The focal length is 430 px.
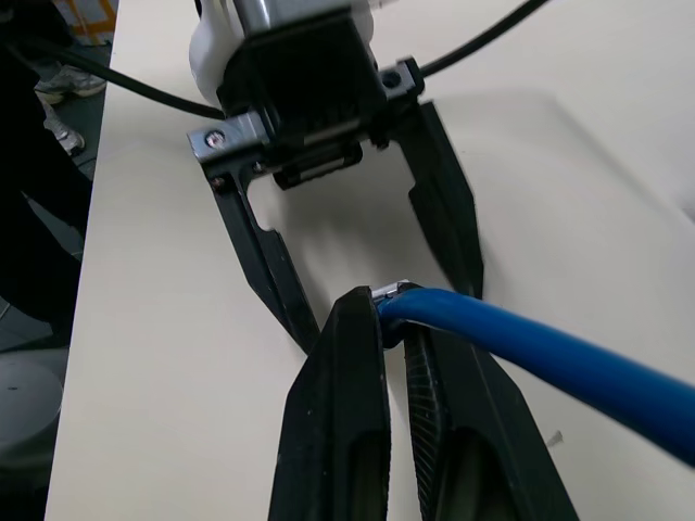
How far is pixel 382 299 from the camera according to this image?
3.40 inches

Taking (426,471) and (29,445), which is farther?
(29,445)

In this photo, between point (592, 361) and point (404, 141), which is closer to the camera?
point (592, 361)

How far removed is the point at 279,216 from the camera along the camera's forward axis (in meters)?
0.191

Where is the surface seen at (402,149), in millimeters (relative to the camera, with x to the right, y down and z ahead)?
(22, -43, 159)

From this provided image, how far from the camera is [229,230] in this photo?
0.135 meters

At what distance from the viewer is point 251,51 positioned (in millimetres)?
117

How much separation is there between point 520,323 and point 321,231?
0.134 m

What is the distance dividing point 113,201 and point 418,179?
0.499 feet

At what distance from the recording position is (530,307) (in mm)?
151

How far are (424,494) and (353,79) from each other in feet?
0.356

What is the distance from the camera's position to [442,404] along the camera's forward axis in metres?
0.063

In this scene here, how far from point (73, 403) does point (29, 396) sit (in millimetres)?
182

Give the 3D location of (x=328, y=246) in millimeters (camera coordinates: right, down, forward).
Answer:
(-6, -7, 177)

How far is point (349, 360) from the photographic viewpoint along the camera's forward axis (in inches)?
2.69

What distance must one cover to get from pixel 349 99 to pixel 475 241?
62 millimetres

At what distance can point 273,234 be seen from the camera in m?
0.136

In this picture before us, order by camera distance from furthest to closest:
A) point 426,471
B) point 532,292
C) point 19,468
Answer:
1. point 19,468
2. point 532,292
3. point 426,471

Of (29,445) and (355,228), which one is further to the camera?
(29,445)

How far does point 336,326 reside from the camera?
77 mm

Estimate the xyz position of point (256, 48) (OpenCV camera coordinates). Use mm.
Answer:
(-23, -59, 116)

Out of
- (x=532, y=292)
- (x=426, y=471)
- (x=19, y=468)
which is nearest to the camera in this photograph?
(x=426, y=471)
